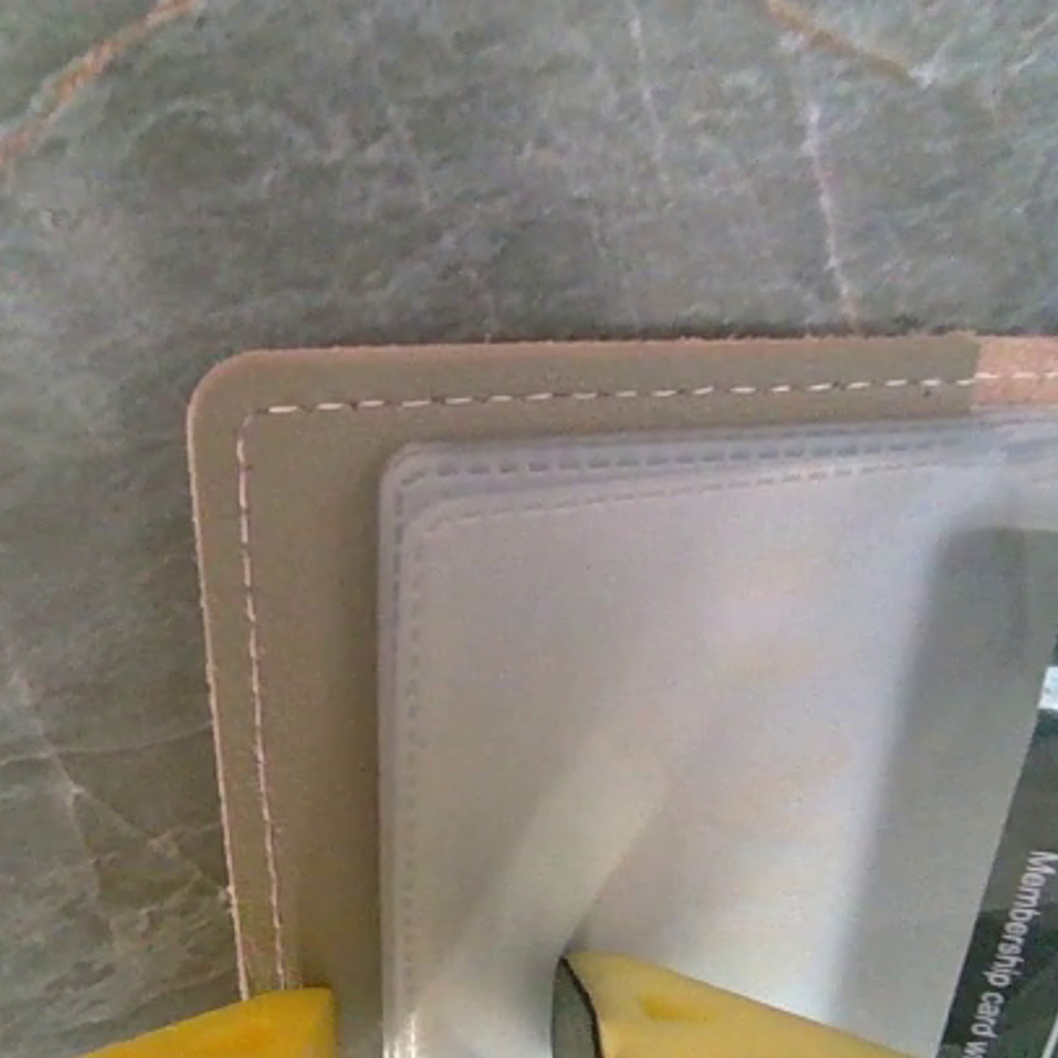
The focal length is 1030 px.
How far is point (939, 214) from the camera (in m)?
0.077
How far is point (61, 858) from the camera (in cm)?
9.0
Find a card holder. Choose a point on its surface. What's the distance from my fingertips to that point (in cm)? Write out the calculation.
Where the fingertips would meet: at (448, 1007), depth ≈ 9.4 cm
Card holder: at (712, 684), depth ≈ 8.4 cm
Ahead = object depth - fingertip depth = 8.4 - 9.4 = -1.0 cm
Right of the fingertips ≈ 2.1 cm
Down from the fingertips ≈ -3.0 cm
Distance = sqrt(ahead^2 + right^2 + down^2) = sqrt((-1.0)^2 + 2.1^2 + (-3.0)^2) = 3.8 cm
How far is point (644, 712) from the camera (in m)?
0.084
